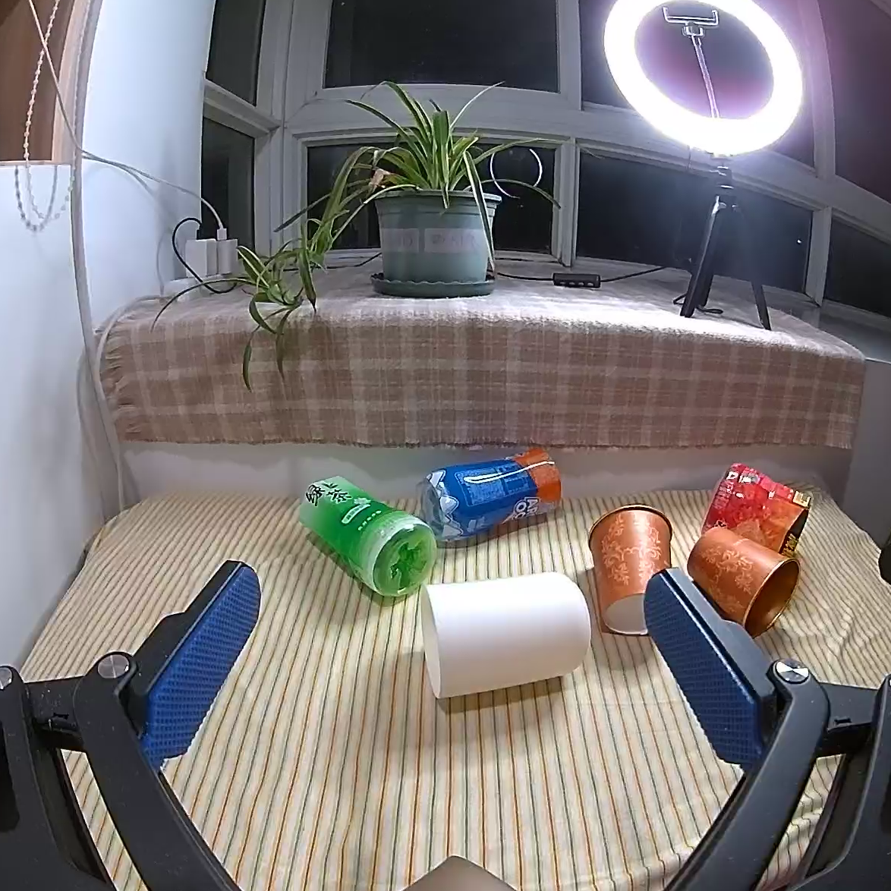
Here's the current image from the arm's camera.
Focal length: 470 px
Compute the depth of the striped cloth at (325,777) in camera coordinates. about 21.0 cm
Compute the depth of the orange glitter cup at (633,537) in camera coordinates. about 33.0 cm
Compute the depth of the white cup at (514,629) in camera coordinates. about 25.0 cm
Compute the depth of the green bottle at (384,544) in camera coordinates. about 32.8 cm
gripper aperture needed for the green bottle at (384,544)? about 5.7 cm
